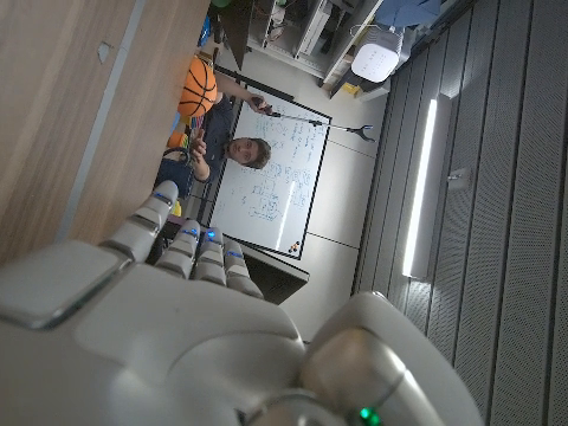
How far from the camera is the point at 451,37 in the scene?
7.124 feet

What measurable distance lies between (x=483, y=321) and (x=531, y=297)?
0.237 m

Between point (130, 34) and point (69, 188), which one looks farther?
point (130, 34)

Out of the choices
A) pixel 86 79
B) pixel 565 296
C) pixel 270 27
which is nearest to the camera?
pixel 86 79

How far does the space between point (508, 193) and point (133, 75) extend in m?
1.776

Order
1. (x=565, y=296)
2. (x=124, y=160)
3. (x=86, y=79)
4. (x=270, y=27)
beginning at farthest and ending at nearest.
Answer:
(x=270, y=27) → (x=565, y=296) → (x=124, y=160) → (x=86, y=79)

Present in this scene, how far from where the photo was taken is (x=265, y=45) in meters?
2.348

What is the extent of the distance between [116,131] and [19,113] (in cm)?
14.0

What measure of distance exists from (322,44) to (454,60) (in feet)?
3.388

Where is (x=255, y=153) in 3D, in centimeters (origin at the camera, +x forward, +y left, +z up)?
(158.1, 18.2, 33.3)

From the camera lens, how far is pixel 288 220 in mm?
2131

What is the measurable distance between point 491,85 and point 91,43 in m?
2.174

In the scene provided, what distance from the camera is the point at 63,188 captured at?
212 millimetres

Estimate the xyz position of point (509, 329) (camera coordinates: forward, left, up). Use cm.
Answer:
(128.7, -103.7, -50.1)

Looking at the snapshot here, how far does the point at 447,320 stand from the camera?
5.130 feet

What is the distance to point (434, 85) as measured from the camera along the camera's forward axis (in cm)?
219.7

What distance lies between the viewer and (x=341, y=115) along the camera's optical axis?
101.72 inches

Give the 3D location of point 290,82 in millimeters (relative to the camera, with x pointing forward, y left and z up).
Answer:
(2435, -48, 1103)

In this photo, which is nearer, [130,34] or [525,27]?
[130,34]

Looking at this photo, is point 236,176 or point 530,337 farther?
point 236,176

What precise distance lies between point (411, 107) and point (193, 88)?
233.7cm

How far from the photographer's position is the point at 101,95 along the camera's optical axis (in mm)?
235

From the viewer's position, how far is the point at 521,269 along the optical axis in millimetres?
1312
